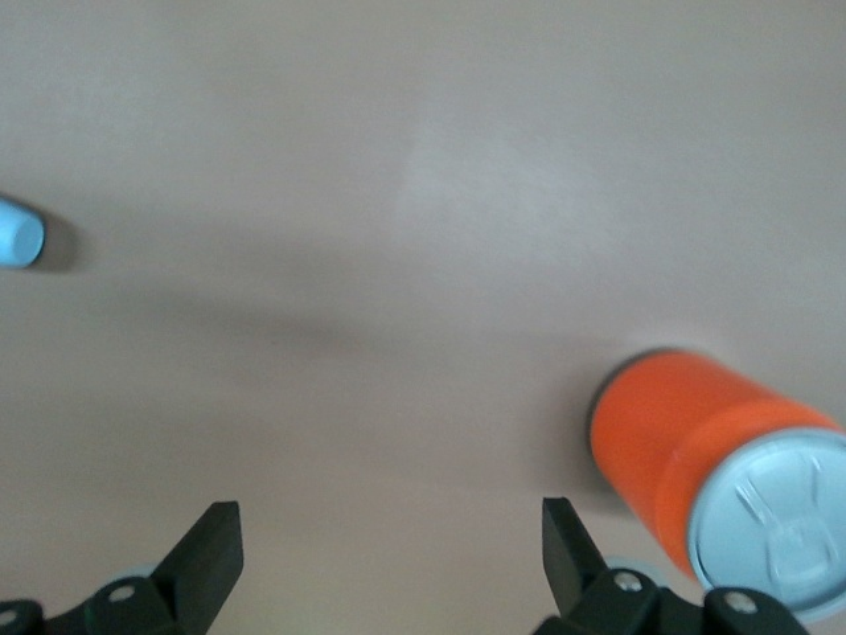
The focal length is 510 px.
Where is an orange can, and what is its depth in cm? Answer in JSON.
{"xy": [727, 466], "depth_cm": 37.8}
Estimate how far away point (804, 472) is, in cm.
37.9
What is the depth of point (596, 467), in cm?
59.4
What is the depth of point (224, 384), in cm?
55.9
